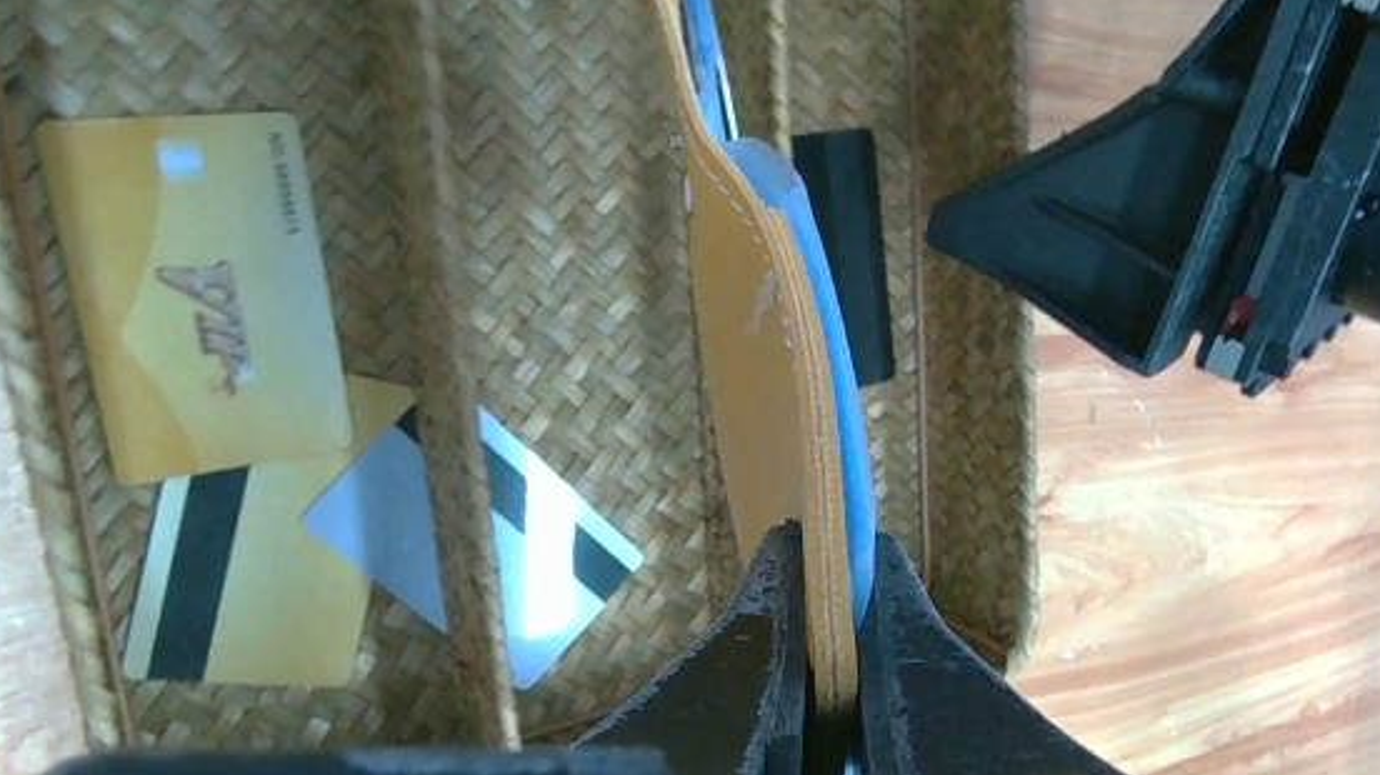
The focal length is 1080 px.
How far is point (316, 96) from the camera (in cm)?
26.8
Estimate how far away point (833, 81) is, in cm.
34.8
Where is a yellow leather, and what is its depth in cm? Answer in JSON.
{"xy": [758, 313], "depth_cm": 12.8}
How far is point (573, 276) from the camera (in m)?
0.312
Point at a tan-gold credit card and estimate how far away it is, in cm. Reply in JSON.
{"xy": [183, 191], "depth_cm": 25.6}
